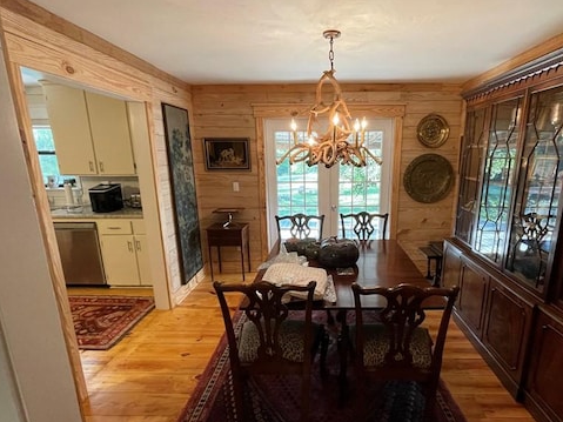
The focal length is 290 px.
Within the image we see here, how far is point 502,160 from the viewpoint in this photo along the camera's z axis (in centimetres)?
212

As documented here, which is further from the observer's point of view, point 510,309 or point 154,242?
point 154,242

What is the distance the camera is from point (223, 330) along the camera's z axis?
9.18 feet

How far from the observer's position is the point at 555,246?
152 cm

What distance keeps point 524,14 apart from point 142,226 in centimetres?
377

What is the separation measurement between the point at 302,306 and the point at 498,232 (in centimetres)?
169

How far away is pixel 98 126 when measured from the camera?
11.4ft

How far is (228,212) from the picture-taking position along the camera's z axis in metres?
3.80

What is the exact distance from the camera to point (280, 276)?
1757 millimetres

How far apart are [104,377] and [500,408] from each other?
2761 mm

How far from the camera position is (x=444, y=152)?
10.9 feet

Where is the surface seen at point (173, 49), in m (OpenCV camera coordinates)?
(-0.79, -1.21, 2.41)

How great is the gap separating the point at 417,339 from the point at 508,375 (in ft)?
3.12

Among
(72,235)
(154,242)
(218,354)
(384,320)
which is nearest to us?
(384,320)

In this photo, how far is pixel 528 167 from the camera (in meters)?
1.81

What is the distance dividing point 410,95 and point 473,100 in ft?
2.60

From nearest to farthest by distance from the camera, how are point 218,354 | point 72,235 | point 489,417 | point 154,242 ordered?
point 489,417 → point 218,354 → point 154,242 → point 72,235

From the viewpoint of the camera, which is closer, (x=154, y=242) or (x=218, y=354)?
(x=218, y=354)

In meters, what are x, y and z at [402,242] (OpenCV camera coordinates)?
(1.58, 0.41, 3.60)

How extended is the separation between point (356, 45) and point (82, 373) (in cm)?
302

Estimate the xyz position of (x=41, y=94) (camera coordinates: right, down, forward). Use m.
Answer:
(-2.96, -1.45, 4.21)

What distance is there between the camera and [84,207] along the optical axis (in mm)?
4049

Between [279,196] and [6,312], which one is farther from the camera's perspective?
[279,196]
